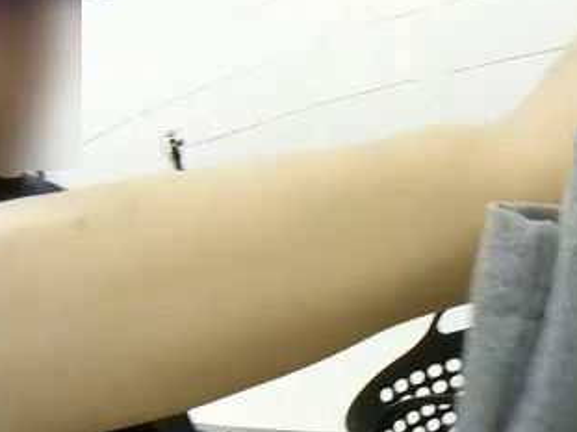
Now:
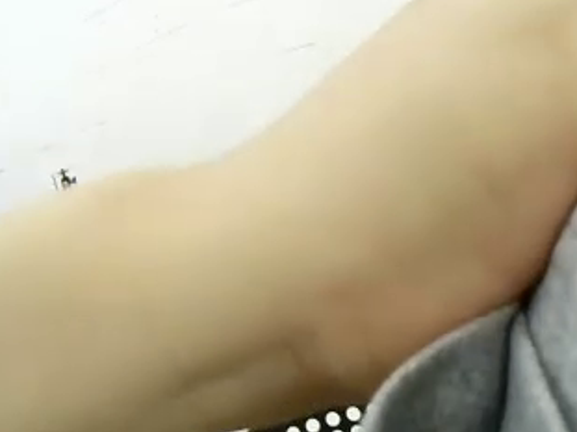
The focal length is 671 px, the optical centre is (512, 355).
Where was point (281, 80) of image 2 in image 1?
[386, 45]
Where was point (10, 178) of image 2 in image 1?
[113, 139]
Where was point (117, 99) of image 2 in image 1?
[222, 62]
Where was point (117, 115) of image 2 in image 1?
[223, 78]
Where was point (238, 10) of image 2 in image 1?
out of view
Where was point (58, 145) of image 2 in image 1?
[163, 107]
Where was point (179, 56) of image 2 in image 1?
[283, 21]
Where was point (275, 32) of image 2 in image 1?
out of view
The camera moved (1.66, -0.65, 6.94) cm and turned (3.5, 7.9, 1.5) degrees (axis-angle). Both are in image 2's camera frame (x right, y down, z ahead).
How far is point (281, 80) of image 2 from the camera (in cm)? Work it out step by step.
In image 1: (386, 45)
Lens distortion: too large to triangulate
Depth by eye ≈ 176.6 cm
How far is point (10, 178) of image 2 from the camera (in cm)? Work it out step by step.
In image 1: (113, 139)
Lens distortion: too large to triangulate
Depth by eye ≈ 214.0 cm
